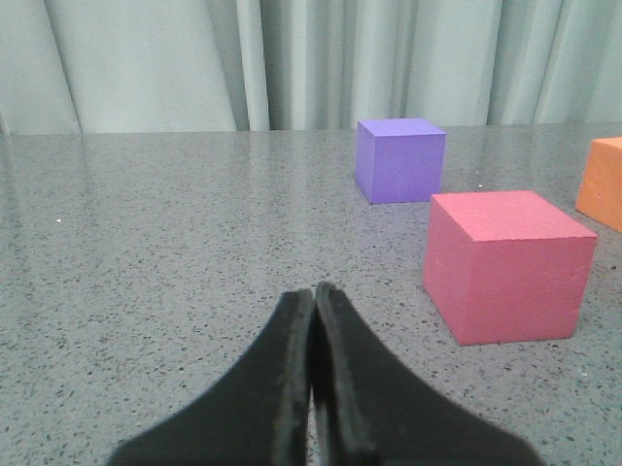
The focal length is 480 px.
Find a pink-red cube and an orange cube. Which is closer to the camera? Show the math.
Pink-red cube: at (508, 261), depth ≈ 22.2 cm
Orange cube: at (599, 201), depth ≈ 37.4 cm
Comparison: 22.2 < 37.4
Answer: pink-red cube
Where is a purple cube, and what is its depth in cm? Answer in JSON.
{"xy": [400, 150], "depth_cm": 39.1}
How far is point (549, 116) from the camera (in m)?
0.69
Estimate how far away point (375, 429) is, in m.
0.06
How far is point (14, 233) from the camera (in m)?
0.35
